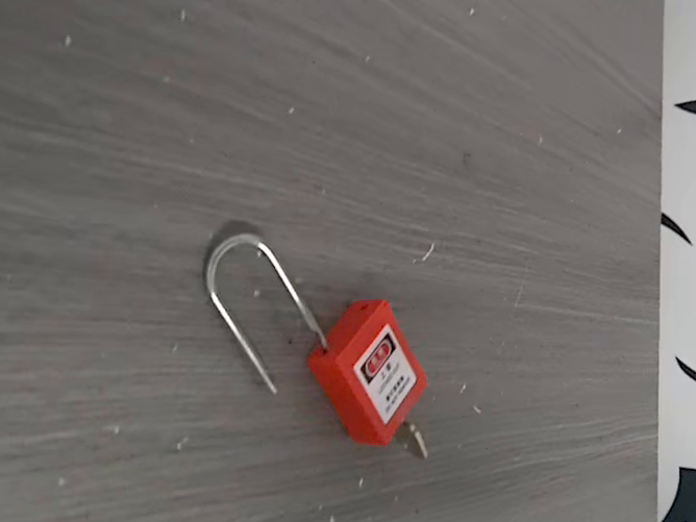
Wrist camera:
Question: Can you tell how far the red lock at (369, 373) is from the camera in meters?
Answer: The camera is 0.288m from the red lock at (369, 373).

Question: Can you tell how far the table at (41, 40) is from the camera in meters?
Answer: The camera is 0.226m from the table at (41, 40).

Question: Can you tell how far the point at (69, 75) is from the camera in meters?
Answer: The camera is 0.231m from the point at (69, 75).

Question: Can you tell how far the point at (609, 422) is from the camera in meters?
Answer: The camera is 0.504m from the point at (609, 422).

Question: Can you tell how far the point at (592, 263) is from the camera in meters?
Answer: The camera is 0.494m from the point at (592, 263).

Question: Can you tell how far the point at (428, 91) is from the camera in meters?
Answer: The camera is 0.364m from the point at (428, 91).

